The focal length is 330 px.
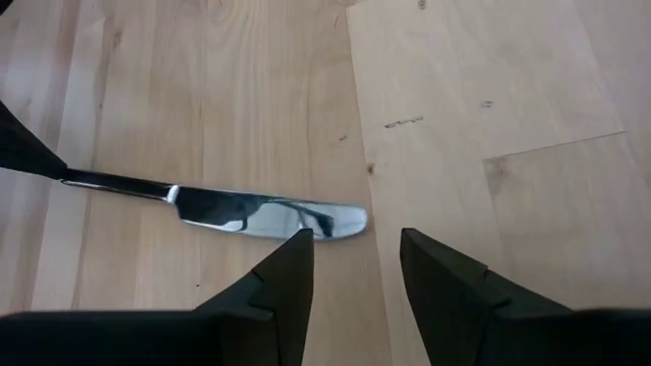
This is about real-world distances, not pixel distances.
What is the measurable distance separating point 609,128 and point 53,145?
1.132 ft

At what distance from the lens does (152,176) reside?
20.6 centimetres

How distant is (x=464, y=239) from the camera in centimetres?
13.0

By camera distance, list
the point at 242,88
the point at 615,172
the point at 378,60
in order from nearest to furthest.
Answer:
1. the point at 615,172
2. the point at 378,60
3. the point at 242,88

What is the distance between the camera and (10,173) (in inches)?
10.67

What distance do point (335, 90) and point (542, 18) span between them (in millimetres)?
97

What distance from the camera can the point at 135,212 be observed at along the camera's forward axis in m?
0.20

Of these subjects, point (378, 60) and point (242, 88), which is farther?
point (242, 88)

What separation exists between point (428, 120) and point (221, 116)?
121mm

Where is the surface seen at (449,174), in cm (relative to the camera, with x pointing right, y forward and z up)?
(5.1, 13.9, 0.4)

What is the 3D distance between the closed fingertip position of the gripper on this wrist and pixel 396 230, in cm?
3.7

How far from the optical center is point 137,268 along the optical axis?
7.51 inches

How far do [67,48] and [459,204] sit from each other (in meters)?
0.35

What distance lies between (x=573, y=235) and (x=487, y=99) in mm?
63

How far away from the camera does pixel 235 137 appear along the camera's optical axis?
0.19 meters

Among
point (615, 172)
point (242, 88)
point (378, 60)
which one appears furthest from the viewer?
point (242, 88)

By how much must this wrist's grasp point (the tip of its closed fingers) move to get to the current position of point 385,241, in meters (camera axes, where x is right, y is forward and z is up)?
(0.014, 0.032, -0.006)

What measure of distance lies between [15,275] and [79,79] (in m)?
0.15

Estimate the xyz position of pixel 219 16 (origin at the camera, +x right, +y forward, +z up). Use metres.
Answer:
(-0.073, 0.222, 0.114)

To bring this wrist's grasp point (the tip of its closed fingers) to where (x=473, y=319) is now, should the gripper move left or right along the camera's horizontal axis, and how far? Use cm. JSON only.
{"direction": "right", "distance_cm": 1.8}

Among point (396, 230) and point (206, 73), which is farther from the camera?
point (206, 73)

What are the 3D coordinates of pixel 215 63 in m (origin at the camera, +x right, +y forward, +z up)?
(-0.072, 0.212, 0.078)

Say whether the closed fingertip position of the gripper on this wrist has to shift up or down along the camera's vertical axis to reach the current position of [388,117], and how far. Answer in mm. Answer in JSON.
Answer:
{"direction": "up", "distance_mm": 50}

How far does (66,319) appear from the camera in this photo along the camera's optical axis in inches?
1.32

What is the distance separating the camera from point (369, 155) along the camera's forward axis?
154mm

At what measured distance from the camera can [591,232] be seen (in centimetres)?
11.5
